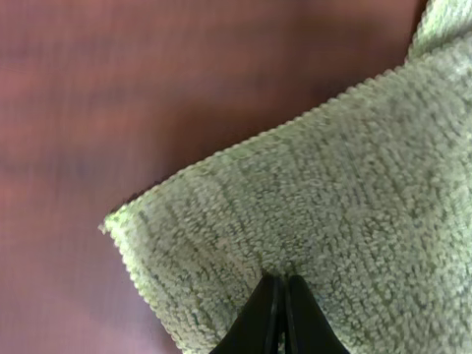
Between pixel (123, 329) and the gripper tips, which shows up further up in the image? the gripper tips
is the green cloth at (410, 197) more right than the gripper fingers yes
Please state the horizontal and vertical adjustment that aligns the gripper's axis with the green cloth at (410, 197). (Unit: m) right 0.037, then up 0.028
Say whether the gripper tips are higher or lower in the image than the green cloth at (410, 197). lower
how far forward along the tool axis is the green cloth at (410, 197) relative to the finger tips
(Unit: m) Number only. 0.006
